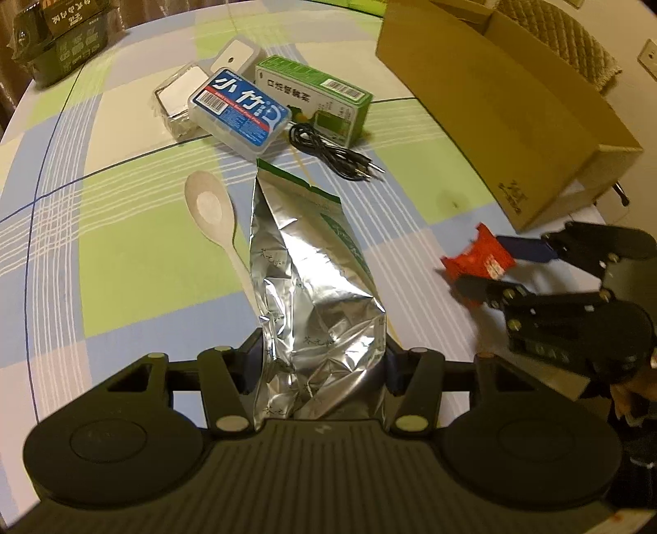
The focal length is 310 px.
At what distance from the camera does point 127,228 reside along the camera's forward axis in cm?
21.8

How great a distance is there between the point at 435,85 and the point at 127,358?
401mm

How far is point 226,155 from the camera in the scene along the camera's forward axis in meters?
0.263

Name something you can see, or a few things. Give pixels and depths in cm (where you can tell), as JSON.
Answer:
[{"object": "white lidded case", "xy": [236, 58], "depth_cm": 27.4}, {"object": "wooden spoon", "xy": [214, 214], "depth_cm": 23.1}, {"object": "blue-labelled plastic case", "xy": [240, 111], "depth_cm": 23.1}, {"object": "black cable", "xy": [329, 152]}, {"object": "clear plastic container", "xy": [177, 103]}, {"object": "green box", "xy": [316, 101], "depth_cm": 25.1}]

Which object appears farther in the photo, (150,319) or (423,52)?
(423,52)

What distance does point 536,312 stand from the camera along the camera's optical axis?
0.457 feet

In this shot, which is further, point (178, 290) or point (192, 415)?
point (178, 290)

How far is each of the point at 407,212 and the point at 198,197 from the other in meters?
0.177

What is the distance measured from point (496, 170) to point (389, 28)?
0.251 m

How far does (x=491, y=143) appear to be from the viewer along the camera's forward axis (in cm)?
25.6

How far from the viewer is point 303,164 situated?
0.267 m

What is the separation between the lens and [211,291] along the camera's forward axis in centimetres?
20.5

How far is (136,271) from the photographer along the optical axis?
20.3cm

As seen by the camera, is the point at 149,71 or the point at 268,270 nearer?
the point at 268,270

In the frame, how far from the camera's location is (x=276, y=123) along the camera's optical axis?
9.64 inches

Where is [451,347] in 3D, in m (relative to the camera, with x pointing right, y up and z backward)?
(0.094, -0.062, -0.206)

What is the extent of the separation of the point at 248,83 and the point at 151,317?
210 mm

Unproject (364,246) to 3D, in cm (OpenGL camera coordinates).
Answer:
(3.2, 1.2, -23.5)
